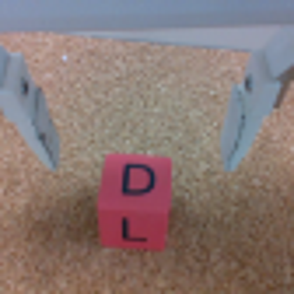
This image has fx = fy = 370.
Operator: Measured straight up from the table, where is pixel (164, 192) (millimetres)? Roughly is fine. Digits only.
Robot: 37
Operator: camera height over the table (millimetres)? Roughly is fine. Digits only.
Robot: 176
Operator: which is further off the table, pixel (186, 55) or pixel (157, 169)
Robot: pixel (157, 169)
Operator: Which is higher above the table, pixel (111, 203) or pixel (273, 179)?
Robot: pixel (111, 203)
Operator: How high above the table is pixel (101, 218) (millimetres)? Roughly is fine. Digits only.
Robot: 26
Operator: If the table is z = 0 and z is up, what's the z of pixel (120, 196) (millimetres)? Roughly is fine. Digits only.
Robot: 37
